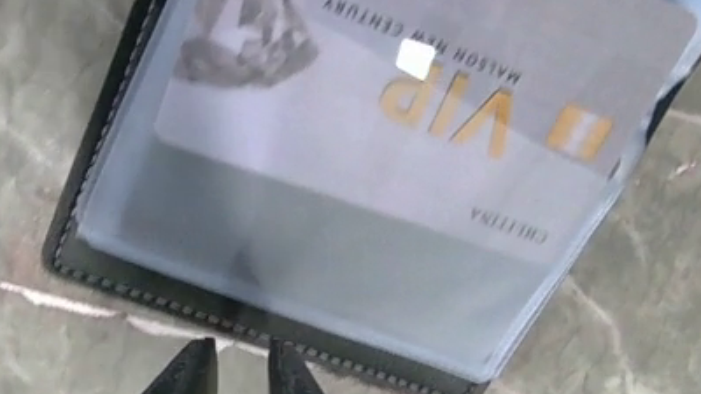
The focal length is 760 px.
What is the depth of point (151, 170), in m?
0.137
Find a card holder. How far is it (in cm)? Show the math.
Pixel: (375, 246)
Edges: (137, 2), (627, 178)
Apparent size = sqrt((627 - 137)^2 + (178 - 2)^2) = 521 px
True size ≈ 10.0 cm
Distance from the camera = focal length * true size / apparent size = 760 * 10.0 / 521 = 14.6 cm
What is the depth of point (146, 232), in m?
0.142
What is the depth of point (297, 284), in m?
0.152
